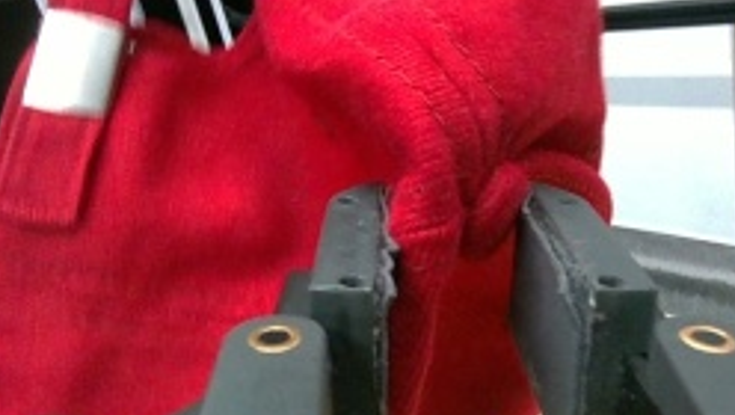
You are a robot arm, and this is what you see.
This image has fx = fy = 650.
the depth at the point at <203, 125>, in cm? 16.1 cm
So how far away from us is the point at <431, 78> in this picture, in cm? 9.4 cm
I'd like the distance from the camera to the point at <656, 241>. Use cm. 152.0 cm
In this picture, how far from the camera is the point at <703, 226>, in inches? 56.6 in
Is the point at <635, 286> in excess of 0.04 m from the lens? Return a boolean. True
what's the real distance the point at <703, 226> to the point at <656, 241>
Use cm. 11.8 cm
